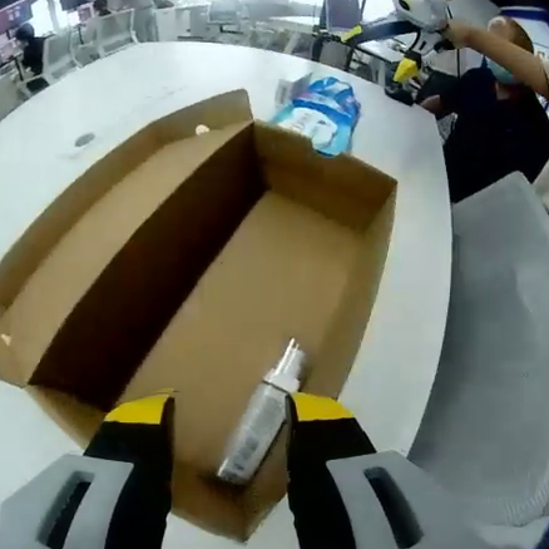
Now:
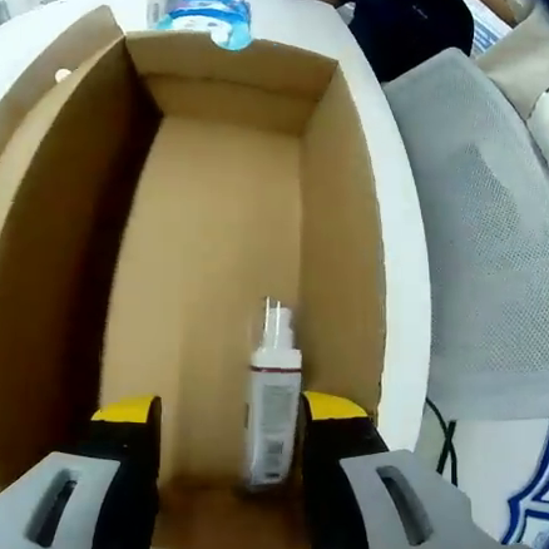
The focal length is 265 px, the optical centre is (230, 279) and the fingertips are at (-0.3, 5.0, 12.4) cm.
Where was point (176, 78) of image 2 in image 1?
[281, 164]
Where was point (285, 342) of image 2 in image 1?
[291, 372]
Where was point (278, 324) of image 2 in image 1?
[292, 359]
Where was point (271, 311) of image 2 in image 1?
[291, 349]
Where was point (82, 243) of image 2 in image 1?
[180, 259]
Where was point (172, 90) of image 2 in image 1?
[277, 173]
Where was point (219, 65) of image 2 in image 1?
[313, 165]
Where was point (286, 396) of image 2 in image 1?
[276, 409]
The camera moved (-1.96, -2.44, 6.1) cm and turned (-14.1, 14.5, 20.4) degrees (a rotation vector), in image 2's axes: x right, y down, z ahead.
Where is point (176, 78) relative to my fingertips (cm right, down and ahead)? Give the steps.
Match in image 1: (281, 164)
Lens distortion: too large to triangulate
Depth ≈ 15.5 cm
Right of the camera ≈ -4.1 cm
Down from the camera ≈ -15.2 cm
Offset = (right, down, depth) - fingertips = (-4.1, -15.2, 15.5) - (-0.3, 5.0, 12.4) = (-3.8, -20.2, 3.1) cm
Would the fingertips close on that exact spot? no
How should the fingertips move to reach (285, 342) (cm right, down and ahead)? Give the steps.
Match in image 1: (291, 372)
Lens distortion: small
Corrected for the turn = (291, 372) rotated by (14.1, -14.5, -20.4) degrees = (238, 289)
Shift in y = 289 - 342 = -53 px
Pixels from centre = 289 - 279 = 10 px
Depth = (focal length · move down - pixels from centre · move ahead) / shift = (265 · (-2.44) - 10 · 6.1) / (-53) = (-646.6 - 61) / (-53) = -707.6 / (-53) = 13.4 cm
Right of the camera ≈ 2.9 cm
Down from the camera ≈ 3.3 cm
Offset = (right, down, depth) - fingertips = (2.9, 3.3, 13.4) - (-0.3, 5.0, 12.4) = (3.2, -1.7, 1.0) cm
Would the fingertips close on that exact spot? maybe
